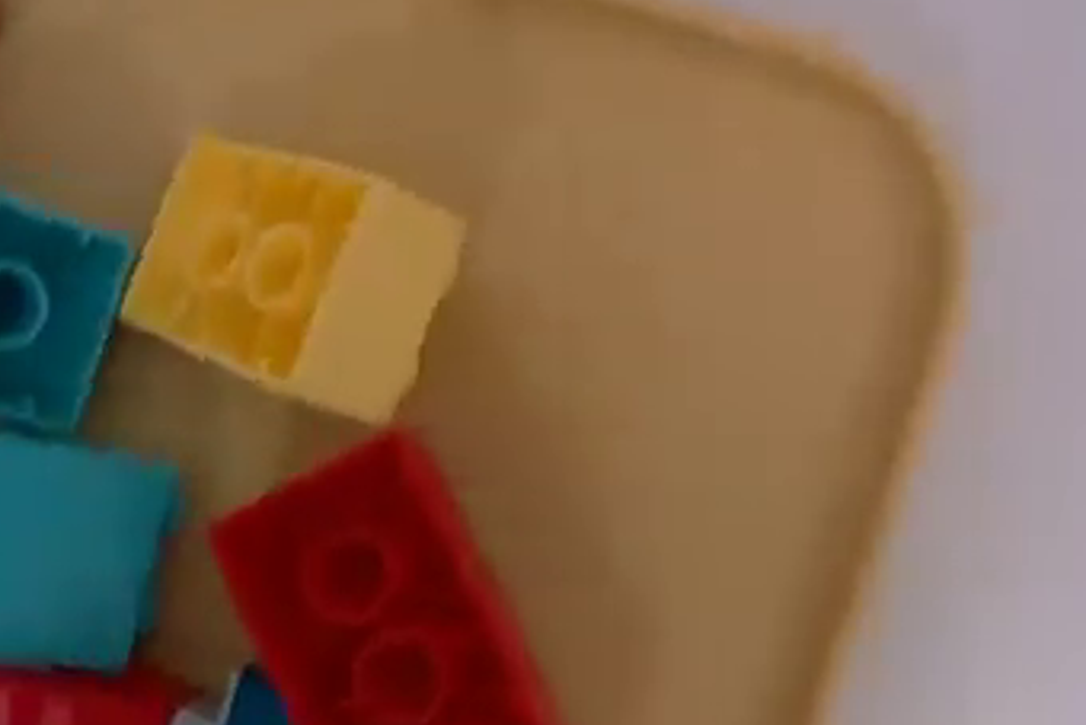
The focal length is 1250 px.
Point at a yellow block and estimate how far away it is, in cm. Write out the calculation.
Location: (295, 269)
Endpoints: (254, 378), (336, 163)
Size in pixels = √((336 − 254)² + (378 − 163)²) = 230 px
Actual size ≈ 3.2 cm
Depth = focal length × actual size / size in pixels = 1250 × 3.2 / 230 = 17.4 cm
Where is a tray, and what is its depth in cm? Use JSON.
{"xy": [685, 340], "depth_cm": 19.6}
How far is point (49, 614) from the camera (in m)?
0.18
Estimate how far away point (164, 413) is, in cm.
20.5
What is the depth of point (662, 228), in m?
0.20
